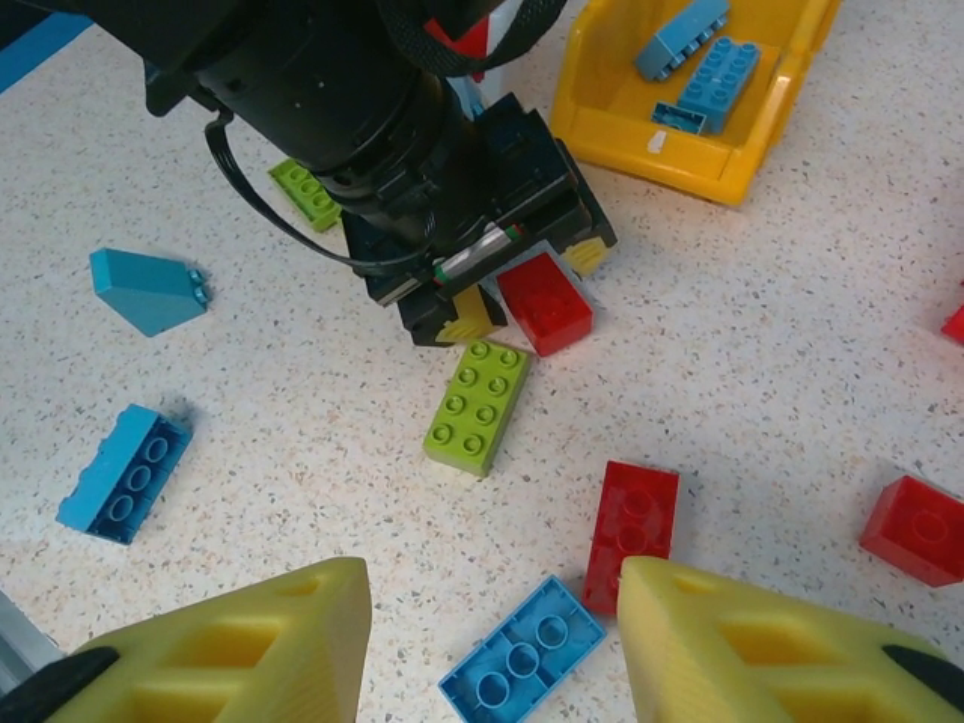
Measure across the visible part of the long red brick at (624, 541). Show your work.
Actual size ≈ 3.2 cm
Edges: (594, 535), (671, 550)
Size in the image = √((671 - 594)² + (550 - 535)²) = 78 px
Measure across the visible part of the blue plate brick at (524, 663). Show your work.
Actual size ≈ 3.1 cm
Edges: (493, 631), (551, 691)
Size in the image = √((551 - 493)² + (691 - 631)²) = 83 px
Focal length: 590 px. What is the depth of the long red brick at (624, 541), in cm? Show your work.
Depth = focal length × actual size / size in the image = 590 × 3.2 / 78 = 24.2 cm
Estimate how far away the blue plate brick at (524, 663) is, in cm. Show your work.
Depth = focal length × actual size / size in the image = 590 × 3.1 / 83 = 22.0 cm
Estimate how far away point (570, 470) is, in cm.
29.0
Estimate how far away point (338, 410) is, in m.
0.32
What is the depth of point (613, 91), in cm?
39.4
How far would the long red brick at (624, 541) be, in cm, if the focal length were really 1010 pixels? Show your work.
Depth = focal length × actual size / size in the image = 1010 × 3.2 / 78 = 41.4 cm
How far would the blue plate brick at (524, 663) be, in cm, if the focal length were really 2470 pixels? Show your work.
Depth = focal length × actual size / size in the image = 2470 × 3.1 / 83 = 92.3 cm
